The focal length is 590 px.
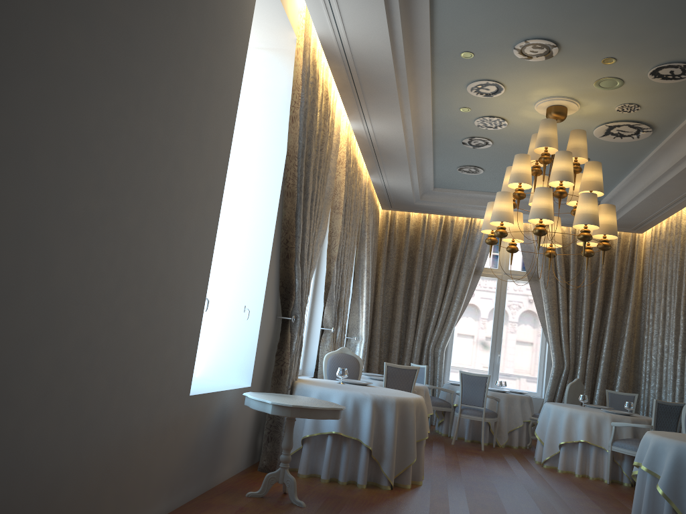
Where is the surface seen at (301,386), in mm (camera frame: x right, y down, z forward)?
(-407, 1261, 5780)

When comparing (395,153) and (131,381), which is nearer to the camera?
(131,381)

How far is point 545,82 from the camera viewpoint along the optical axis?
641cm

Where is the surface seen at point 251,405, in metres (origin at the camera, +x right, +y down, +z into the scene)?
(-0.71, 1.16, 4.62)

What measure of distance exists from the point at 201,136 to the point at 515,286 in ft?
51.3

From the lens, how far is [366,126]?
25.2 ft

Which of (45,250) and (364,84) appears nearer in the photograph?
(45,250)

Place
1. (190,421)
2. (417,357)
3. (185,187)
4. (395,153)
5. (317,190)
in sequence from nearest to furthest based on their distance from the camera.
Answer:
(185,187) < (190,421) < (317,190) < (395,153) < (417,357)

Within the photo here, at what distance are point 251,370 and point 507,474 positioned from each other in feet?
11.8

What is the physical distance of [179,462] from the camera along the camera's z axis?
402cm

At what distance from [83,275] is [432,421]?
367 inches

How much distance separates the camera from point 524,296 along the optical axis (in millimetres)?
17996

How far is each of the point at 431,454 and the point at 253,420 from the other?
316 cm

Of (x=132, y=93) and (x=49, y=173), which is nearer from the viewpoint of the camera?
(x=49, y=173)

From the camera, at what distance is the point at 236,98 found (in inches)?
171

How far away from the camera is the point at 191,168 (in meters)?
3.72

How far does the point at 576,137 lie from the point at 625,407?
152 inches

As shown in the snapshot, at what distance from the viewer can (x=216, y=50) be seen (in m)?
3.89

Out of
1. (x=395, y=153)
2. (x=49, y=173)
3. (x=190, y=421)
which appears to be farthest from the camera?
(x=395, y=153)

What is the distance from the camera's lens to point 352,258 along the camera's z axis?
898cm

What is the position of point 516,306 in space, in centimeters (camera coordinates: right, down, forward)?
(524, 151, 1799)

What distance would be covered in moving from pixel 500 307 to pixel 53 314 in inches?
404

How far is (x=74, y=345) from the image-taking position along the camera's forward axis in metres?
2.72
